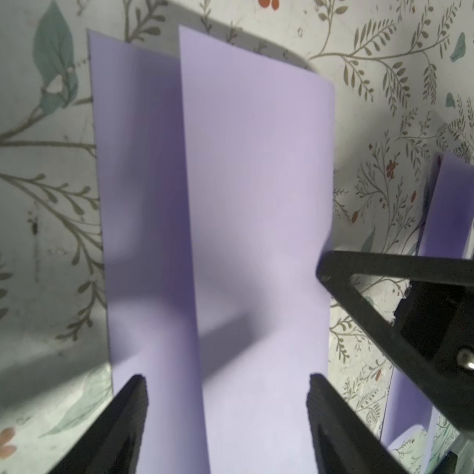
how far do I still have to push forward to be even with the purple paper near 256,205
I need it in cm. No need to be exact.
5 cm
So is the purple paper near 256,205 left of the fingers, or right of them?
right
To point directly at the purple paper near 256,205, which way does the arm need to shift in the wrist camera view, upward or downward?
up
